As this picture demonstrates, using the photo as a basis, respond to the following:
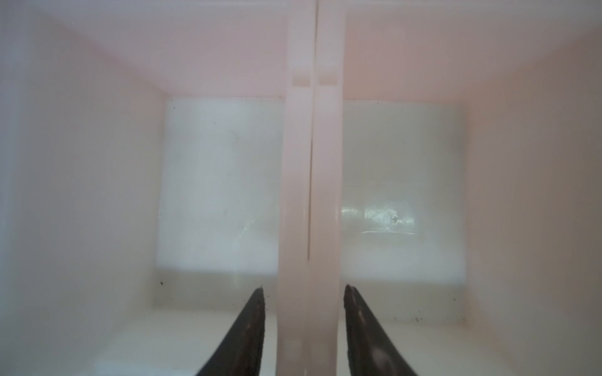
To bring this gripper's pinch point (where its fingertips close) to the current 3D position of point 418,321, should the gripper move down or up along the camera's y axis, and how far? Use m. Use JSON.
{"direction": "down", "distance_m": 0.041}

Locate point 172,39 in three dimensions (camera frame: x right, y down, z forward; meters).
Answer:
(-0.059, -0.060, 0.096)

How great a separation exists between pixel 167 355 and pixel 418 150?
192 mm

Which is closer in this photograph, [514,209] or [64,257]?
[64,257]

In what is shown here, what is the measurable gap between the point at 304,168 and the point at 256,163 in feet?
0.281

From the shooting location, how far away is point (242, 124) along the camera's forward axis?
15.5cm

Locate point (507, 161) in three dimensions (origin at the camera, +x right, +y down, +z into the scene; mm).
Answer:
(117, -10, 120)

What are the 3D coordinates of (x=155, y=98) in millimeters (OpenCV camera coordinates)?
(-101, -52, 143)

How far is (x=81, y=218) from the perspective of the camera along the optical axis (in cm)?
9.9

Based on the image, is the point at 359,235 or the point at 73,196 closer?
the point at 73,196

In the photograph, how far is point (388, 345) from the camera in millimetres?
63

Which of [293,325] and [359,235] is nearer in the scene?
[293,325]

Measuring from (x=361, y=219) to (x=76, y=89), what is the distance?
166mm

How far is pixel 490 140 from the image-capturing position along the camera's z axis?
132 mm

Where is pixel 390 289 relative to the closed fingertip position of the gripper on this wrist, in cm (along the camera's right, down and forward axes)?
(6.2, 2.0, 5.2)

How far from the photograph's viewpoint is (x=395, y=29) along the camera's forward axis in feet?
0.276

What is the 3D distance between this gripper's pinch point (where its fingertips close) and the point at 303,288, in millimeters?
26

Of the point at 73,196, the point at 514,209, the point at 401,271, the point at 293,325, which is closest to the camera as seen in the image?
the point at 293,325

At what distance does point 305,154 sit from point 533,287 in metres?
0.131

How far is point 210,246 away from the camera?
151mm

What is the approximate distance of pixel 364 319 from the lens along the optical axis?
7.3 cm

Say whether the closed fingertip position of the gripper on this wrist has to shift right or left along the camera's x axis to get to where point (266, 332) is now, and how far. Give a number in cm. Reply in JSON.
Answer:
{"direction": "left", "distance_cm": 2.1}

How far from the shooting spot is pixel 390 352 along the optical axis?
60 millimetres

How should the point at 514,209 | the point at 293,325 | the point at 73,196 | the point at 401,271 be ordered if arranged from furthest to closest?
the point at 401,271 → the point at 514,209 → the point at 73,196 → the point at 293,325

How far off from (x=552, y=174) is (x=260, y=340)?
0.148 metres

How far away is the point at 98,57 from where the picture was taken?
103mm

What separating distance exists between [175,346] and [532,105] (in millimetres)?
224
